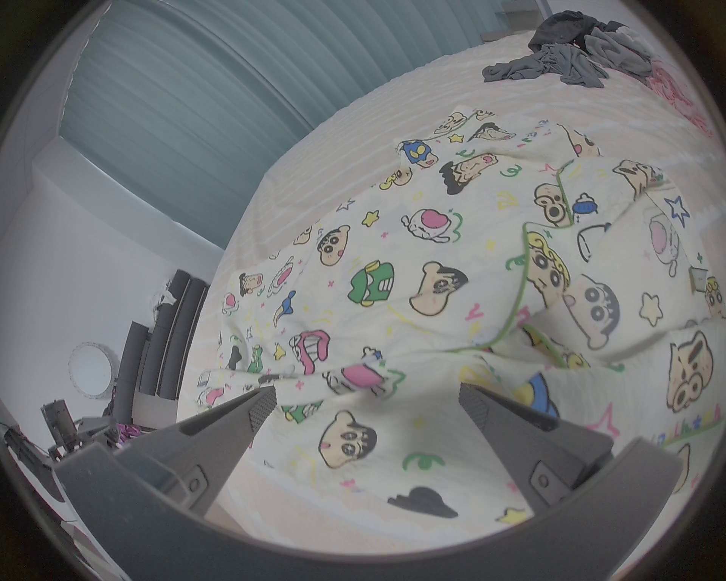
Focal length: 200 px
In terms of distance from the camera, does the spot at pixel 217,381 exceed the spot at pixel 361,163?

no

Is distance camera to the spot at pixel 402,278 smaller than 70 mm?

no

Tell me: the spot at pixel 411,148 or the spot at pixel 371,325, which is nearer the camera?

the spot at pixel 371,325

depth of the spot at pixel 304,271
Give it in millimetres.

roughly 235 mm

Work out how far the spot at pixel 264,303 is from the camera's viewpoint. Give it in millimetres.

roughly 267 mm

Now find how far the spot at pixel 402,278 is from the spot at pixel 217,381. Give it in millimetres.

roughly 273 mm

